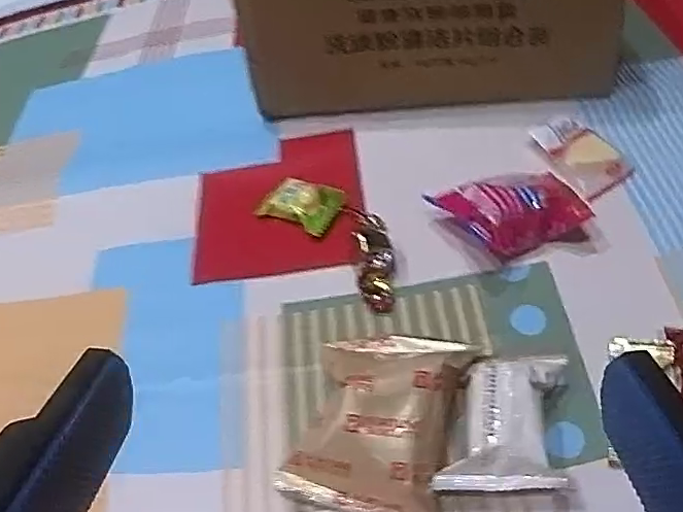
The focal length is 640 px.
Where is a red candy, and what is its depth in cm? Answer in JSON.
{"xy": [512, 213], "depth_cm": 29.4}
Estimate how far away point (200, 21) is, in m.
0.540
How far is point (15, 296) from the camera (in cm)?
32.6
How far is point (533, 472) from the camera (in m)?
0.212
